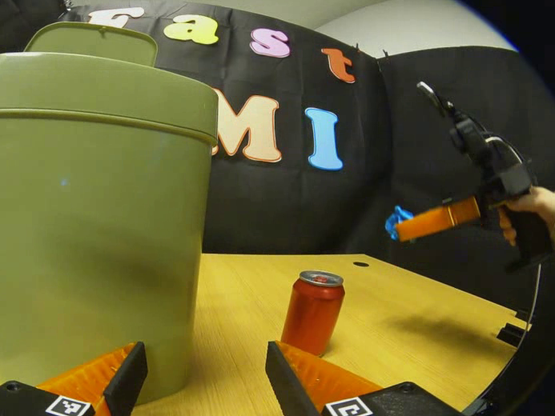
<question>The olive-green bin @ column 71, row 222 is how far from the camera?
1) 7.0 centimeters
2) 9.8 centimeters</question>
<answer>2</answer>
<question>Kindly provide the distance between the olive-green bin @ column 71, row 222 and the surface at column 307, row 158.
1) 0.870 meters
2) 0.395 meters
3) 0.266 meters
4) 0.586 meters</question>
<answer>1</answer>
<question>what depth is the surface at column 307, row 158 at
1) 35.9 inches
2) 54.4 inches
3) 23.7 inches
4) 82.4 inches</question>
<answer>1</answer>
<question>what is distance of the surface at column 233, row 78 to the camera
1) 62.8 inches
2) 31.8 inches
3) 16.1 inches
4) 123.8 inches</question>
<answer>2</answer>
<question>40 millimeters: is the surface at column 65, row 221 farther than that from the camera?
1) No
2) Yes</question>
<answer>2</answer>
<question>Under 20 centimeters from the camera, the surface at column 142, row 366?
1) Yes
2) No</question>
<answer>1</answer>
